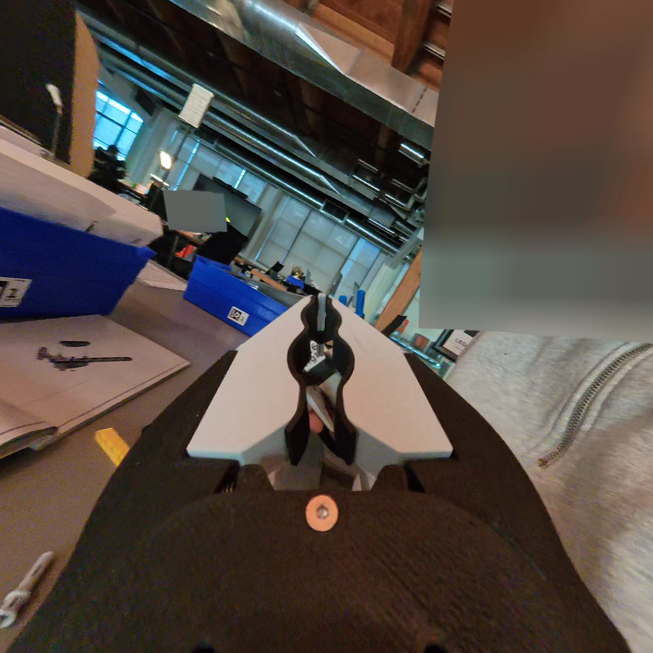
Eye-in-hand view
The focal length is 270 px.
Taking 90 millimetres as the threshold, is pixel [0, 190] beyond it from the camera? Yep.
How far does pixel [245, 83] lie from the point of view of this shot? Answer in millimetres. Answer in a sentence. From the lens, pixel [245, 83] is about 4170 millimetres away.
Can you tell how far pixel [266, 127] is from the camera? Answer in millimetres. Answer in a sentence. From the lens, pixel [266, 127] is about 4453 millimetres away.
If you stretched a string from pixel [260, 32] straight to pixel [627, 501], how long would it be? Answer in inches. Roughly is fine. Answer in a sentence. Measured in 3D, the distance from pixel [260, 32] to pixel [627, 501] is 143 inches.
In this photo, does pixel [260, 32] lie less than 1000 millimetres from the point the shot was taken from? Nope.
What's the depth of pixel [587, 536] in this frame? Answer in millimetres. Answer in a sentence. The estimated depth of pixel [587, 536] from the camera is 166 millimetres.
